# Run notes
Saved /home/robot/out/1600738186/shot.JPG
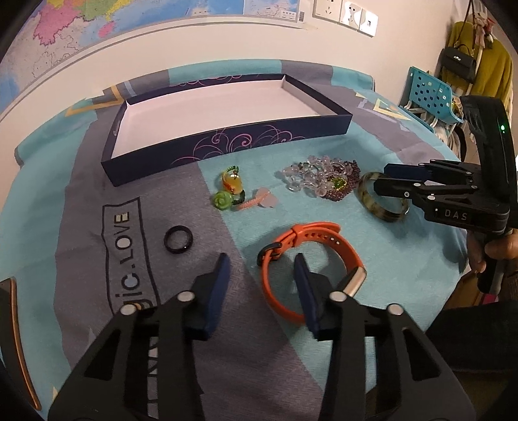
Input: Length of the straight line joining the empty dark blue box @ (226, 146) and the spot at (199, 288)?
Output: Approximately 14.5 centimetres.
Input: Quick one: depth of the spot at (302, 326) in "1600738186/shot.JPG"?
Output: Approximately 10.5 centimetres.
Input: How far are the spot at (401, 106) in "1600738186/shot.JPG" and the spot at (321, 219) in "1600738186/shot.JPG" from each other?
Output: Approximately 93.3 centimetres.
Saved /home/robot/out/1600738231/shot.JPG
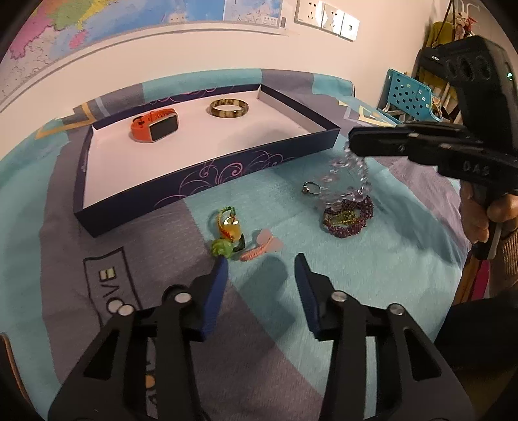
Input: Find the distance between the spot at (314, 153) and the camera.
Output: Approximately 23.4 centimetres.
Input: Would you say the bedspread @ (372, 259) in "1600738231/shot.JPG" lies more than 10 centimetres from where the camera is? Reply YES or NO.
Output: YES.
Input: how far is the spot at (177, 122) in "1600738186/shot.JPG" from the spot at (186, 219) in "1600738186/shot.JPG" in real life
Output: Approximately 16.0 centimetres.
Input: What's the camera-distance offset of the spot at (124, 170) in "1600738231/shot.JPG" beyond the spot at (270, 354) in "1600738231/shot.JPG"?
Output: Approximately 7.7 centimetres.
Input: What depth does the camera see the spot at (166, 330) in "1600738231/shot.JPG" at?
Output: Approximately 5.5 centimetres.
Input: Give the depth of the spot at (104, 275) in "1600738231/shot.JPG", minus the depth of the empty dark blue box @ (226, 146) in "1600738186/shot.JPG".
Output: -8.3 centimetres.
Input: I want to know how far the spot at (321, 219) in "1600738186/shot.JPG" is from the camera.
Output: Approximately 15.6 centimetres.
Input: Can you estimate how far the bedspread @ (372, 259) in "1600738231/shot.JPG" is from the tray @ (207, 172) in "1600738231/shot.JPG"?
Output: Approximately 15.7 centimetres.
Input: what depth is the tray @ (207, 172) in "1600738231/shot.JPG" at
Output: Approximately 15.7 centimetres.
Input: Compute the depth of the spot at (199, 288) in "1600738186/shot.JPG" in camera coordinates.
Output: Approximately 8.5 centimetres.
